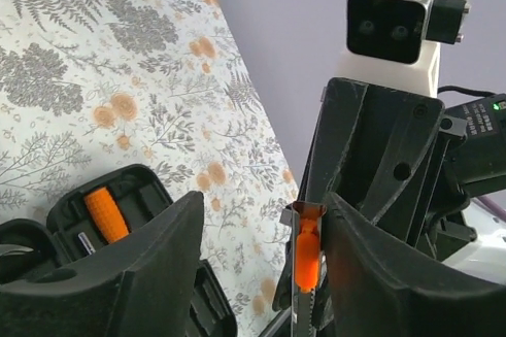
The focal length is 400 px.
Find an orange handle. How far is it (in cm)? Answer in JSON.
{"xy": [106, 214], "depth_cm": 41.3}
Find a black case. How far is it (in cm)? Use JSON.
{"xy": [138, 192], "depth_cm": 46.8}
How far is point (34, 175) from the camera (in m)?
0.40
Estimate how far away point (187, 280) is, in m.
0.12
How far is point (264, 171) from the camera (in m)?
0.77
